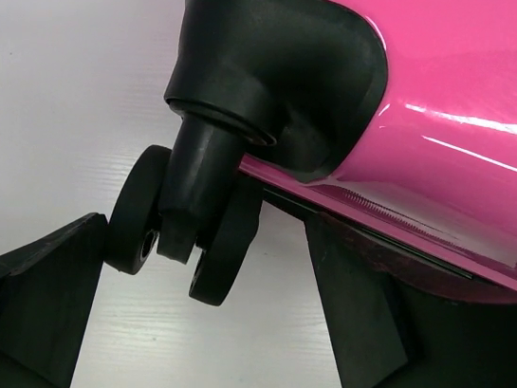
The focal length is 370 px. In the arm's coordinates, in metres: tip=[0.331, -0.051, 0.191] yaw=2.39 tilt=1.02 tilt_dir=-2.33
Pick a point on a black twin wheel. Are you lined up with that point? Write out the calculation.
Black twin wheel: at (180, 235)
Spot straight below the gripper: (207, 214)
Gap right in the image: about -0.009 m
Gap up in the image: about -0.008 m
Image right, in the arm's axes = (cos(yaw), sin(yaw)) = (cos(2.39), sin(2.39)) = (-0.731, 0.683)
Image up, in the arm's axes = (-sin(yaw), cos(yaw)) = (-0.683, -0.731)
Move = gap right * image right + gap up * image up = -0.009 * (-0.731, 0.683) + (-0.008) * (-0.683, -0.731) = (0.012, 0.000) m
Target = tip + move = (0.331, -0.051) + (0.012, 0.000) = (0.343, -0.051) m
Distance to move = sqrt(0.012^2 + 0.000^2) = 0.012 m
Lined up (within 0.02 m)? 0.012 < 0.02, so yes
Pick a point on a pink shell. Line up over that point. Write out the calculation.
Pink shell: at (447, 56)
Spot straight below the gripper: (207, 214)
Gap right in the image: about 0.072 m
Gap up in the image: about 0.044 m
Image right, in the arm's axes = (cos(yaw), sin(yaw)) = (cos(2.39), sin(2.39)) = (-0.731, 0.683)
Image up, in the arm's axes = (-sin(yaw), cos(yaw)) = (-0.683, -0.731)
Move = gap right * image right + gap up * image up = 0.072 * (-0.731, 0.683) + 0.044 * (-0.683, -0.731) = (-0.083, 0.017) m
Target = tip + move = (0.331, -0.051) + (-0.083, 0.017) = (0.248, -0.034) m
Distance to move = sqrt((-0.083)^2 + 0.017^2) = 0.085 m
Lined up before the move (within 0.02 m)? 0.085 >= 0.02, so no
